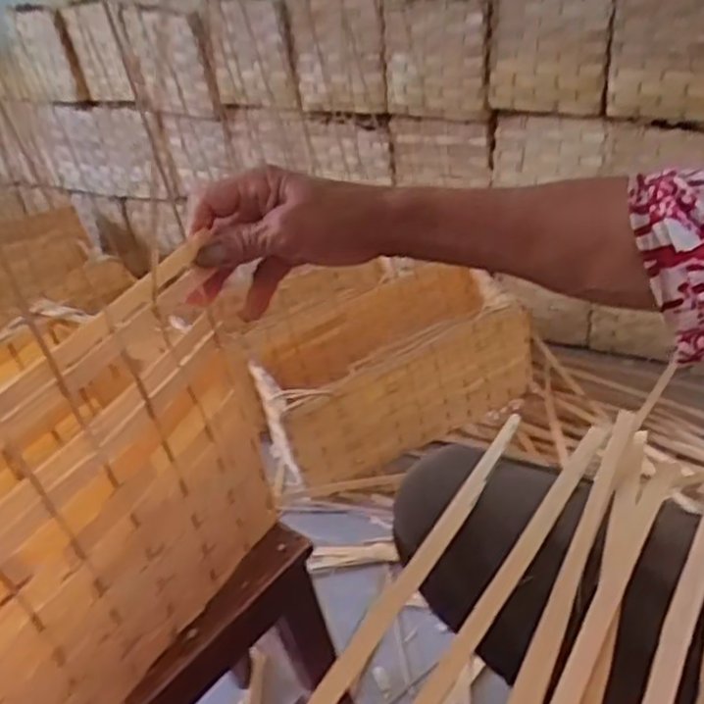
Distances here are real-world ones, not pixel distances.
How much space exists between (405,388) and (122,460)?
676 millimetres

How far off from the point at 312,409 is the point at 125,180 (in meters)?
0.932

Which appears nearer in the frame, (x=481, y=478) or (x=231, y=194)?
(x=231, y=194)

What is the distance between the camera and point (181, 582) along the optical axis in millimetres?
527

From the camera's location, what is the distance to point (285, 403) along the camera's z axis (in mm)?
1036

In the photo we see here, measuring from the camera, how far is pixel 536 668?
1.416 feet

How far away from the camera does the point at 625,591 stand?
0.453 m

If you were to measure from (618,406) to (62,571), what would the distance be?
0.952 meters

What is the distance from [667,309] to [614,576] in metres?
0.173

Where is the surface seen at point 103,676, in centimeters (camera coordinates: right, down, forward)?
(-16.2, 21.1, 47.8)

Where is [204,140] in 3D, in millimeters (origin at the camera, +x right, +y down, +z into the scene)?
(-303, -434, 1508)

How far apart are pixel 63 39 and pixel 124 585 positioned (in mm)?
1869

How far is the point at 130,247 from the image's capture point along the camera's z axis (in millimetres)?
1995

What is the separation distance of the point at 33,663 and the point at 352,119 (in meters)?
1.038

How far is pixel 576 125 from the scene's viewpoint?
42.64 inches

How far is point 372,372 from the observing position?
3.454 feet

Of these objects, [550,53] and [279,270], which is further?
[550,53]

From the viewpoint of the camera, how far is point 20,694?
1.327 ft

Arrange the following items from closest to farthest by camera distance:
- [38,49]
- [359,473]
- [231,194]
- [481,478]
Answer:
[231,194]
[481,478]
[359,473]
[38,49]

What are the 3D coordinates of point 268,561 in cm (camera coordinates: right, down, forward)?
(-6.9, 17.2, 60.3)

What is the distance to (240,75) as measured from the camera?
1.397m

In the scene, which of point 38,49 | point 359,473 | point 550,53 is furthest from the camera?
point 38,49

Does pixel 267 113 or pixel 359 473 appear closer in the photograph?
pixel 359 473
